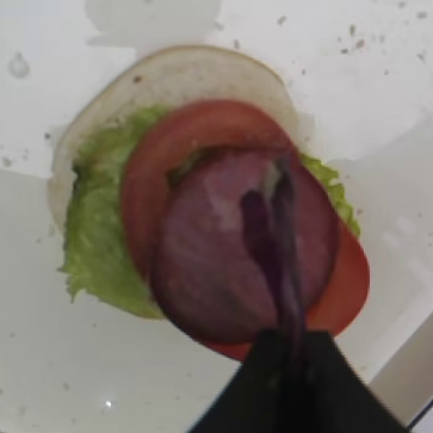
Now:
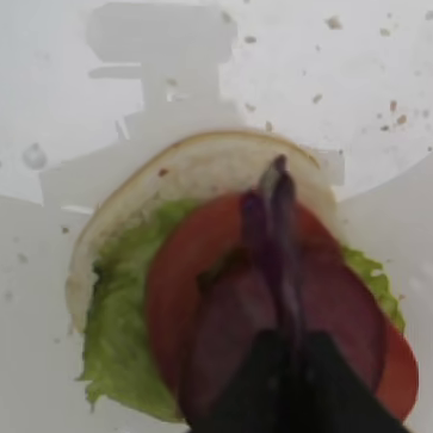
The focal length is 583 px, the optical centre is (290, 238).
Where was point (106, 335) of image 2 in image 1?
[85, 230]
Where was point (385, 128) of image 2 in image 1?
[345, 51]
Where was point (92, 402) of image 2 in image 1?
[72, 294]
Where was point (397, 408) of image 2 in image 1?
[349, 305]
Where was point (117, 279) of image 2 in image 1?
[94, 178]
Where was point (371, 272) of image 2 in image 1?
[329, 181]
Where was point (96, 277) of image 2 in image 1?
[75, 175]
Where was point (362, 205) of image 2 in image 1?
[322, 124]
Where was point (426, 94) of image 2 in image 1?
[383, 20]
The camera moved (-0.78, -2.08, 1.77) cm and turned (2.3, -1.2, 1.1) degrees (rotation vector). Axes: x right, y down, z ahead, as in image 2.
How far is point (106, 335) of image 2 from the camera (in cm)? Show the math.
Match in image 1: (85, 230)
Lens distortion: small
With the camera's turn undone = (85, 230) rotated by (-2.3, 1.2, -1.1) degrees = (99, 257)
Parallax in y = 257 - 335 = -78 px
Pixels from centre = 257 - 238 = 19 px
Depth = (focal length · move down - pixels from centre · move ahead) / parallax = (583 · (-2.08) - 19 · 1.77) / (-78) = (-1212.64 - 33.63) / (-78) = -1246.27 / (-78) = 16.0 cm
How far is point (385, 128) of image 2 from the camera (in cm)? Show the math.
Match in image 1: (345, 51)
Lens distortion: small
With the camera's turn undone = (345, 51) rotated by (-2.3, 1.2, -1.1) degrees = (353, 75)
Parallax in y = 75 - 128 = -53 px
Pixels from centre = 75 - 238 = -163 px
Depth = (focal length · move down - pixels from centre · move ahead) / parallax = (583 · (-2.08) - (-163) · 1.77) / (-53) = (-1212.64 - (-288.51)) / (-53) = -924.13 / (-53) = 17.4 cm
